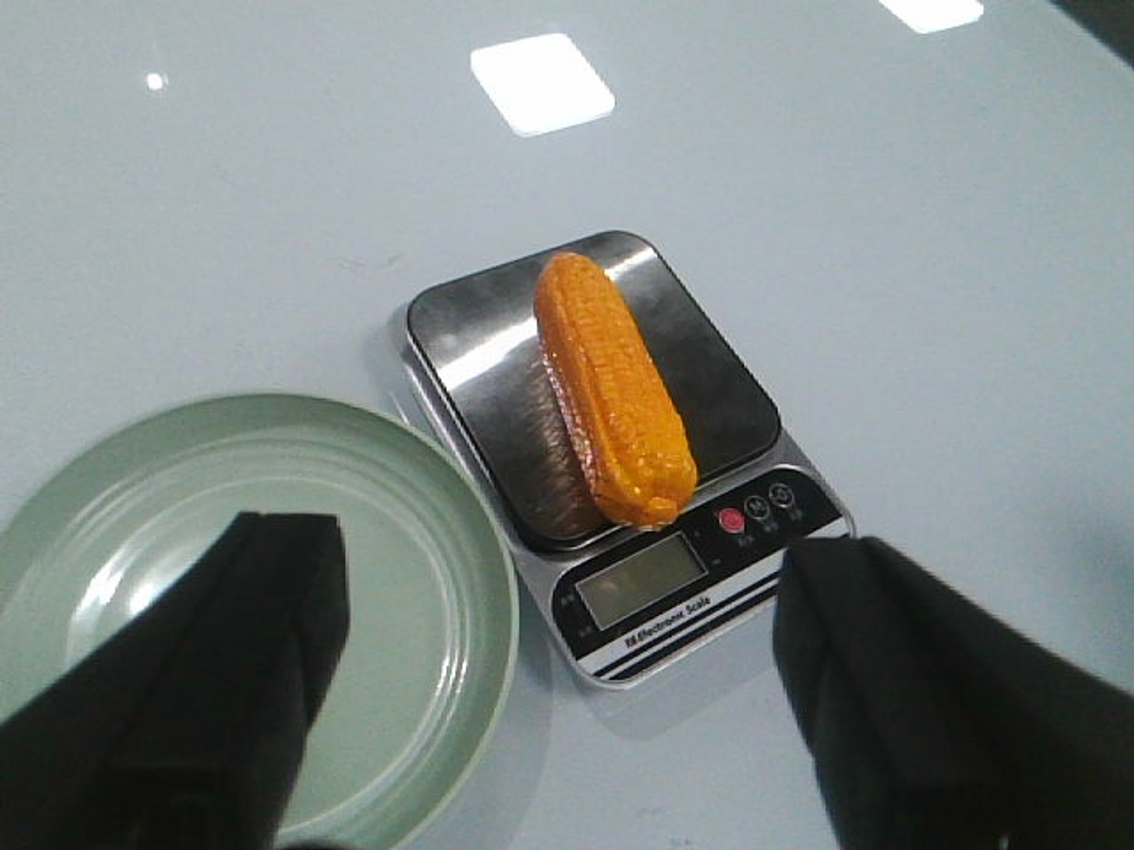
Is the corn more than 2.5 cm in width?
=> yes
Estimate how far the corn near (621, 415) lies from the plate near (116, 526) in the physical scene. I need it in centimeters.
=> 20.6 cm
